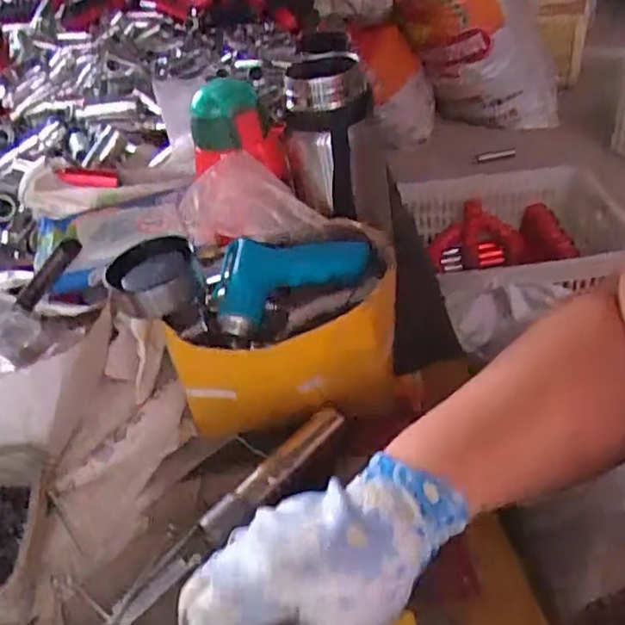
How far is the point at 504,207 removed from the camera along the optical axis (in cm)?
150.9

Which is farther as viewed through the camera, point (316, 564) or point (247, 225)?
point (247, 225)

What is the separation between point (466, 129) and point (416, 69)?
310mm

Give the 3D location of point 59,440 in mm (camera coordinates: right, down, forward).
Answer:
(-190, 96, 490)

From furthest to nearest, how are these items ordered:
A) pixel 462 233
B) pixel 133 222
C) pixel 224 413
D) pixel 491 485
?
1. pixel 462 233
2. pixel 133 222
3. pixel 224 413
4. pixel 491 485

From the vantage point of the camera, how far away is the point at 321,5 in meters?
1.93

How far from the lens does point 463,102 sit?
104.79 inches

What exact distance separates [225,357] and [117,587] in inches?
6.32

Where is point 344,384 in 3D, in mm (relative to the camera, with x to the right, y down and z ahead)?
(23, 52, 471)

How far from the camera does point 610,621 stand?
1.410 feet

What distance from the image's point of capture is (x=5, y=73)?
858mm

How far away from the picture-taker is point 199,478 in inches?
18.51

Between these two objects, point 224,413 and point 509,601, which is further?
point 224,413

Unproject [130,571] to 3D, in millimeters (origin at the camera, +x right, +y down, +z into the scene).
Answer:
(-118, 168, 424)

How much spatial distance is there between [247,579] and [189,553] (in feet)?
0.44

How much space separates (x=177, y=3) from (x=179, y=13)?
0.096 feet

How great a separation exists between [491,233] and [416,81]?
4.017ft

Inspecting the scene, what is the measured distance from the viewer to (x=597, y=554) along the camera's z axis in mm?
719

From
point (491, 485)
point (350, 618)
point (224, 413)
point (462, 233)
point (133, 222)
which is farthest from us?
point (462, 233)

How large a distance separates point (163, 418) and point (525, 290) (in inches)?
22.63

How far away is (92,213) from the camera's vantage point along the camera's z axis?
2.019 ft

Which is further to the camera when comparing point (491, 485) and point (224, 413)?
point (224, 413)

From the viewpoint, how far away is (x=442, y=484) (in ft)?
1.06
